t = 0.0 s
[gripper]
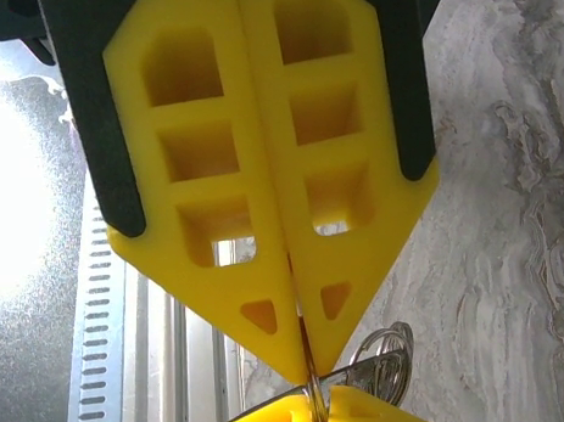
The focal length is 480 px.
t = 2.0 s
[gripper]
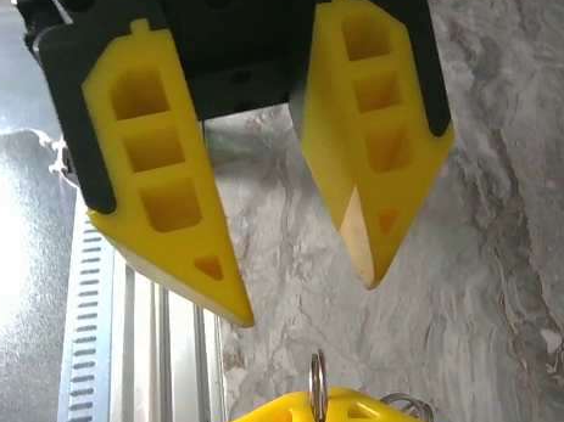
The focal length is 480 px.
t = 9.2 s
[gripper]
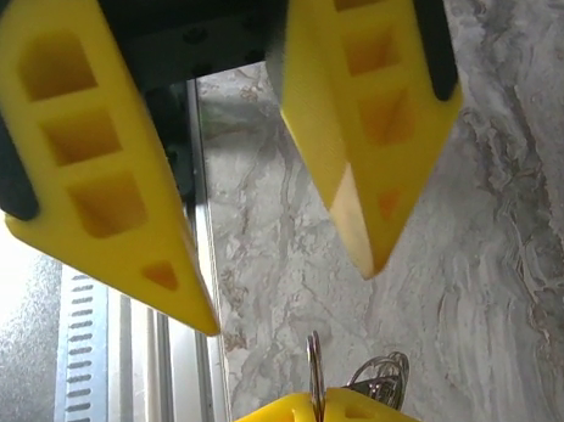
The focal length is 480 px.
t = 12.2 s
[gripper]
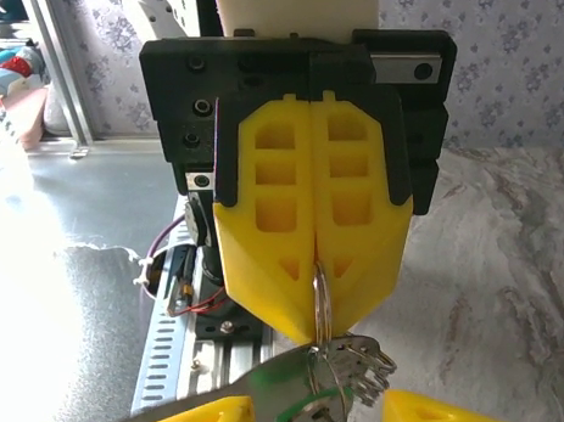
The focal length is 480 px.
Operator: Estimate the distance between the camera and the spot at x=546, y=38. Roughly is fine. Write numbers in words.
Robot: twenty-eight inches
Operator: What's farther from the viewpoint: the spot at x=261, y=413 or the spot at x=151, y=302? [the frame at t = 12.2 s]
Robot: the spot at x=151, y=302
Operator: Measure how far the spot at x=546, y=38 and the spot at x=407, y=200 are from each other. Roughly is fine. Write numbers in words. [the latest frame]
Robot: twenty-nine inches
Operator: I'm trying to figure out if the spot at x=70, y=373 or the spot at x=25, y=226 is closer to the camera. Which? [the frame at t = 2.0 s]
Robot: the spot at x=70, y=373
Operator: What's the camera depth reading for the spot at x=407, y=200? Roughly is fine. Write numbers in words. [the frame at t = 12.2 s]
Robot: five inches
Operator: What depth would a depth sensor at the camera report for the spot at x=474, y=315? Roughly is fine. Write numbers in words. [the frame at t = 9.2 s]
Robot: fifteen inches
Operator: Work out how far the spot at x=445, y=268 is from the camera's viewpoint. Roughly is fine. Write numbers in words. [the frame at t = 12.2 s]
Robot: twenty-two inches
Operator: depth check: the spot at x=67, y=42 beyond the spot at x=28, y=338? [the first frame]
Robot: no
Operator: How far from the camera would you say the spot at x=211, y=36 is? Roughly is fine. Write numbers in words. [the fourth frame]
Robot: eleven inches
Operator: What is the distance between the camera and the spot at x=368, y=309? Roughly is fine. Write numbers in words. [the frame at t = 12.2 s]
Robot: five inches
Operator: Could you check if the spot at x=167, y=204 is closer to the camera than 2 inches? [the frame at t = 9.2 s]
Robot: no
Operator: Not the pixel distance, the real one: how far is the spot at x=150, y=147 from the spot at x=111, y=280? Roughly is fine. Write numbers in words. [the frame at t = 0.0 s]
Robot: fourteen inches
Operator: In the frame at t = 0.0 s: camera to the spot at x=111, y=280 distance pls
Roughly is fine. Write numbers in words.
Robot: sixteen inches
